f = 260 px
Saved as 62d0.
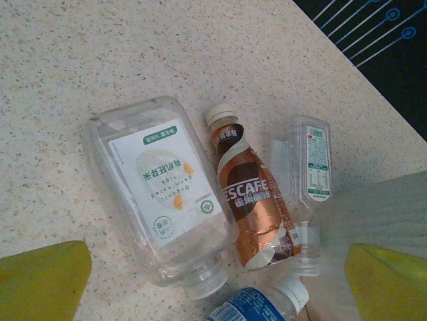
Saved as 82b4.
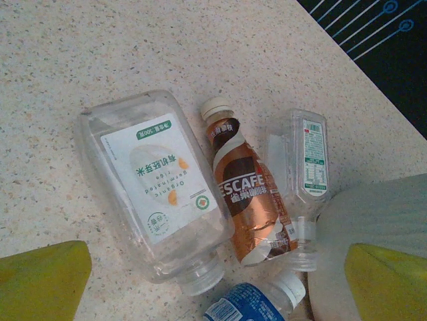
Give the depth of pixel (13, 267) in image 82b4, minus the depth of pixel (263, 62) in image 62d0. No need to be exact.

-28 centimetres

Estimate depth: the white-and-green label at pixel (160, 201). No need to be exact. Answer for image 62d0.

20 centimetres

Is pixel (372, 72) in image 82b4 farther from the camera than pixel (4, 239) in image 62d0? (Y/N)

Y

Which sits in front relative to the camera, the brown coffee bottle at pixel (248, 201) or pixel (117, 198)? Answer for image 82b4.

pixel (117, 198)

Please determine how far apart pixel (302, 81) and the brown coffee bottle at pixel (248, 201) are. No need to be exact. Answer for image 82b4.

23 centimetres

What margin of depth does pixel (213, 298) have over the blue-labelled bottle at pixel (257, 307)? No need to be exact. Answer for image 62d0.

4 centimetres

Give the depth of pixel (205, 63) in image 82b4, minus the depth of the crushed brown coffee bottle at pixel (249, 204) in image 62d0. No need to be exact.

8 centimetres

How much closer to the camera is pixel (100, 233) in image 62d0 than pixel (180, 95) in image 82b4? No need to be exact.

6 centimetres

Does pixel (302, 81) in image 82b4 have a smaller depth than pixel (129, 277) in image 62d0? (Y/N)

N

